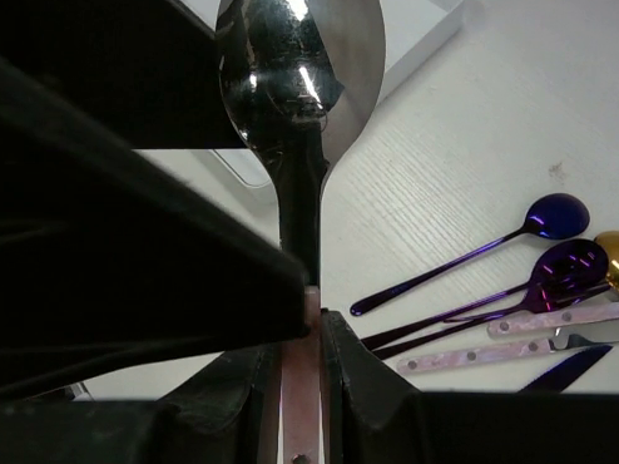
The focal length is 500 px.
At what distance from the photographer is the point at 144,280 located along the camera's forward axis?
2.63 inches

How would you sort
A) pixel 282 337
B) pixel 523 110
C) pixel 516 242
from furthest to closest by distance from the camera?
1. pixel 523 110
2. pixel 516 242
3. pixel 282 337

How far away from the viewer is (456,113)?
450mm

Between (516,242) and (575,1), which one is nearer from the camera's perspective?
(516,242)

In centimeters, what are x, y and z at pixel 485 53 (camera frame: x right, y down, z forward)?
(16.2, -16.4, 46.2)

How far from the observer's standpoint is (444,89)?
0.459 meters

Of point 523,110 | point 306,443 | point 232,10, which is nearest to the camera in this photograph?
point 232,10

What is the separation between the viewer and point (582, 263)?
14.48 inches

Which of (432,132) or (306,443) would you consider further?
(432,132)

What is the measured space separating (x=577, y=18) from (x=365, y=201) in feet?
0.834

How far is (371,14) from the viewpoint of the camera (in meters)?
0.133

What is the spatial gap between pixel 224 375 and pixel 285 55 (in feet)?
0.270

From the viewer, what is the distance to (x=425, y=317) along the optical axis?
15.77 inches

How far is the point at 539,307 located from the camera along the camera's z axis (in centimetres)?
38.1

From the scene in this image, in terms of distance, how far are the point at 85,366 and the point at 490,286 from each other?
372 mm

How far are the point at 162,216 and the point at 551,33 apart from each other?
0.492m

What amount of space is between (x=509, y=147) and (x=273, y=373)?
38.1 cm

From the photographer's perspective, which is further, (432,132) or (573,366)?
(432,132)

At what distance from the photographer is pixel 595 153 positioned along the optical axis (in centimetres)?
41.2

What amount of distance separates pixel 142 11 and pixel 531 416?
0.406 ft

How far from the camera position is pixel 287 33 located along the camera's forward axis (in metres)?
0.128

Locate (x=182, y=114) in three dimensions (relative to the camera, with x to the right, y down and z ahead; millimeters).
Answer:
(-35, -32, 137)

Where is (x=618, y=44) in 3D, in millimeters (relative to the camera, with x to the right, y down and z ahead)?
(269, -163, 438)
